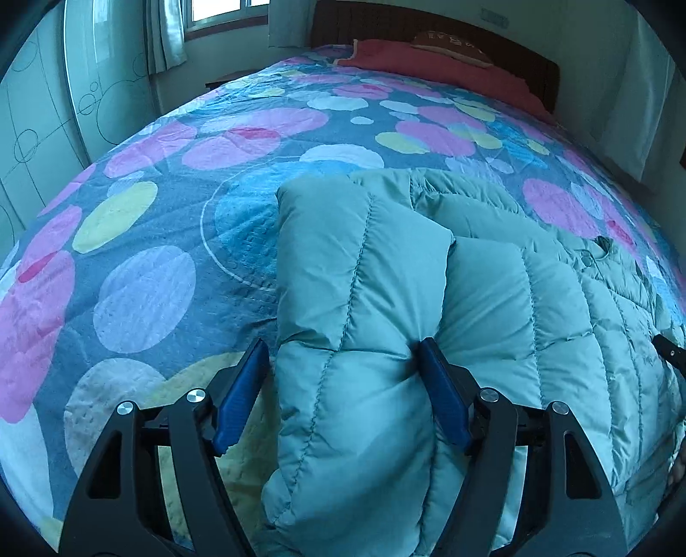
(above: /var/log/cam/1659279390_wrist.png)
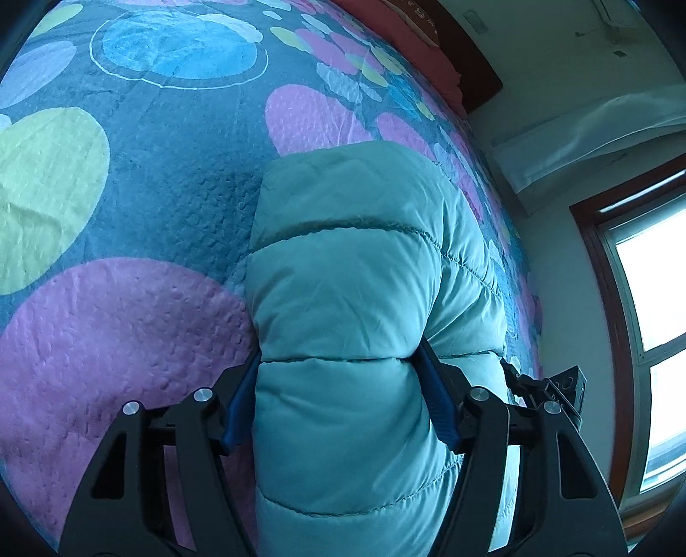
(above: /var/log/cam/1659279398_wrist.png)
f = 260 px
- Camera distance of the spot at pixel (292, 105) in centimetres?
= 17.2
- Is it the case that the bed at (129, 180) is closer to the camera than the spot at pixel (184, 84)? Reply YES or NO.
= YES.
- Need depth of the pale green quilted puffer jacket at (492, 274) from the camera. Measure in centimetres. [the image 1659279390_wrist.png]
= 11.9
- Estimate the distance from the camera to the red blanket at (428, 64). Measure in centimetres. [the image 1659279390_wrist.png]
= 77.0
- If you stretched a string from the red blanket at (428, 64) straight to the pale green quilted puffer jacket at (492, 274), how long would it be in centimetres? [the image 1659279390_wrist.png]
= 111.6
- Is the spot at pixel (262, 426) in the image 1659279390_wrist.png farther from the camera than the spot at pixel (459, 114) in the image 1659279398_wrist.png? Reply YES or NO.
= NO.
